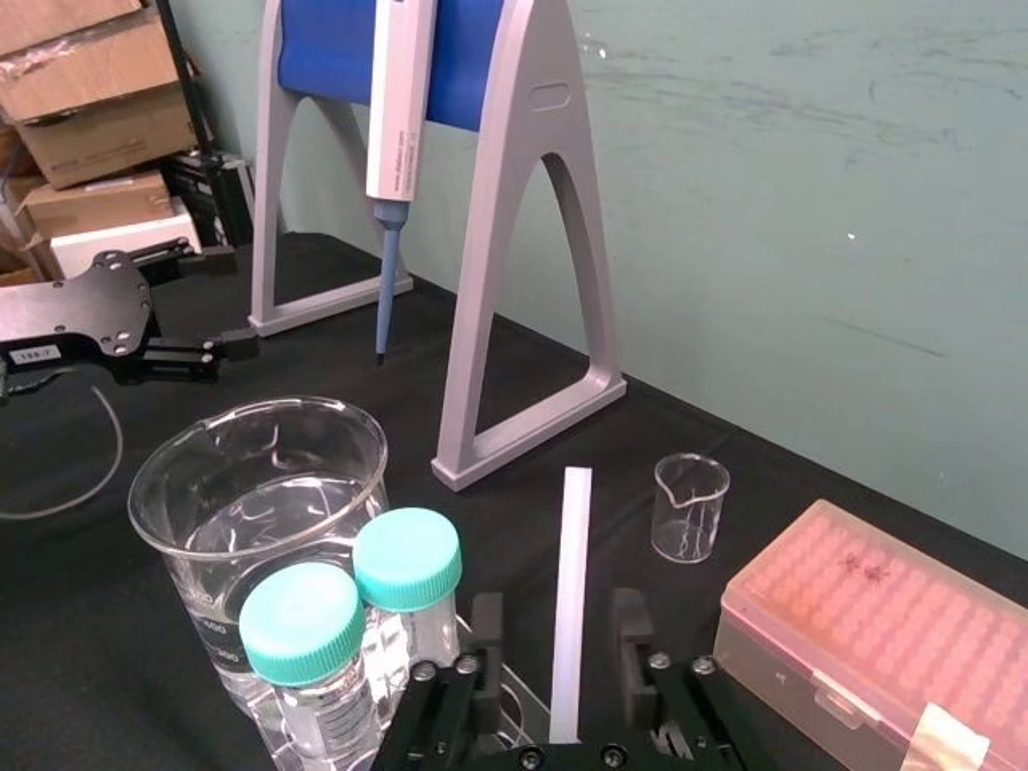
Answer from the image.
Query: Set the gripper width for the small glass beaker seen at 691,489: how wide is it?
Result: Looks like 3.4 cm.
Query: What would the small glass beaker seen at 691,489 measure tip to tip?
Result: It measures roughly 6.0 cm.
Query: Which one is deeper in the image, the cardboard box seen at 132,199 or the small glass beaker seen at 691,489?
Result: The cardboard box is farther.
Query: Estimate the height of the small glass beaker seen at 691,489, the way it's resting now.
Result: Its top is 4.9 cm up.
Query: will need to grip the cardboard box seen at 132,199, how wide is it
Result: Approximately 11.1 cm.
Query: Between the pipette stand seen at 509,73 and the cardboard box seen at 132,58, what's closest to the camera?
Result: It's the pipette stand.
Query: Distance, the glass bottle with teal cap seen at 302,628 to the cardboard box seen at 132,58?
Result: approx 170.4 cm
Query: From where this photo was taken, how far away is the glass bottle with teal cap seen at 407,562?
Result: Somewhere near 19.5 cm.
